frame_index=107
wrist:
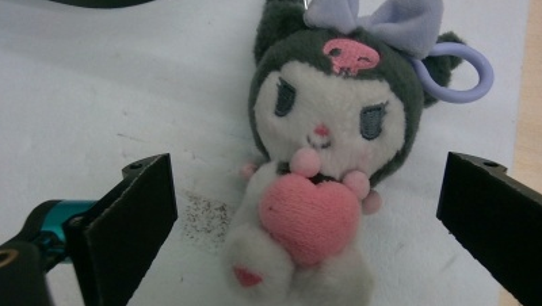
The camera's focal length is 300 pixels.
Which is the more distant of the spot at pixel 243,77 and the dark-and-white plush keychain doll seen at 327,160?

spot at pixel 243,77

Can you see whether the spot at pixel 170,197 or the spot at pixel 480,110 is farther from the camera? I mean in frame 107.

spot at pixel 480,110

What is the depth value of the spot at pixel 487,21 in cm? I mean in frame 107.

15.1

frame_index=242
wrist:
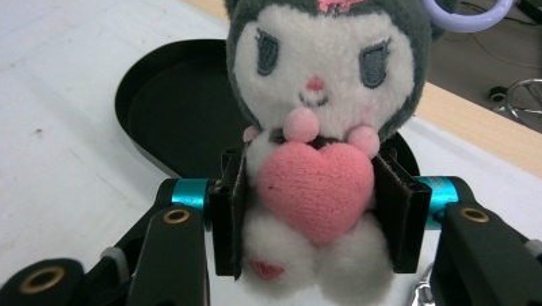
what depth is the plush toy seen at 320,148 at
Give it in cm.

7.9

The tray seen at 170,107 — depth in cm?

31.0

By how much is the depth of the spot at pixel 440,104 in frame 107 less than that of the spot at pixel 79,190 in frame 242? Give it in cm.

11.6

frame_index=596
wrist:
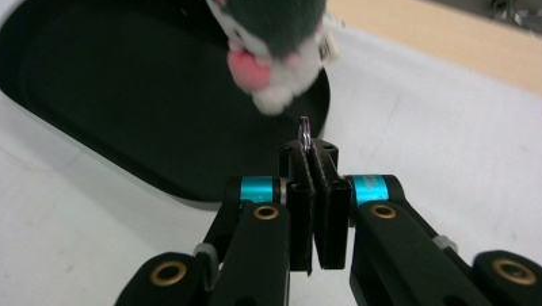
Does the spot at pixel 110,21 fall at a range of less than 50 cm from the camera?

Yes.

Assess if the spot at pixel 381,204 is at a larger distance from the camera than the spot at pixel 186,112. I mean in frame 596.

No.

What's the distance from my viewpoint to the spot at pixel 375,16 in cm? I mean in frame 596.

29.3

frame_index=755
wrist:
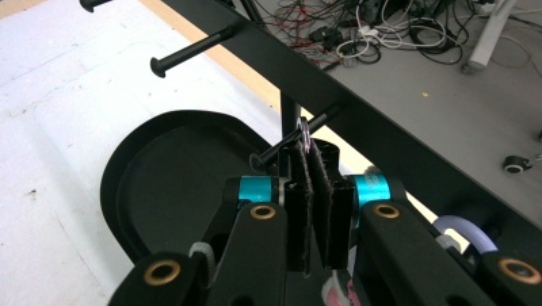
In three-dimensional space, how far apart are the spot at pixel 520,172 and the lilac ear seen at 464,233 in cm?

125.5

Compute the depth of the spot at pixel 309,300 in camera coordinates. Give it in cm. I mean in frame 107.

8.3

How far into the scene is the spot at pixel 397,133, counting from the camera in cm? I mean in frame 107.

9.4

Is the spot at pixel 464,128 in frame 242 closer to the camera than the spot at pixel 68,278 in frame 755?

No.

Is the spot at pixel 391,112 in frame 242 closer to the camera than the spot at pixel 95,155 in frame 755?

Yes.

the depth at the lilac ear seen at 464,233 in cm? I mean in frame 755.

8.8

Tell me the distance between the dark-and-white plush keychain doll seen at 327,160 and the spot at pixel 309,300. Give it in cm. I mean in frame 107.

4.1

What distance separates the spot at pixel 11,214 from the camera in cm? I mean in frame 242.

24.6

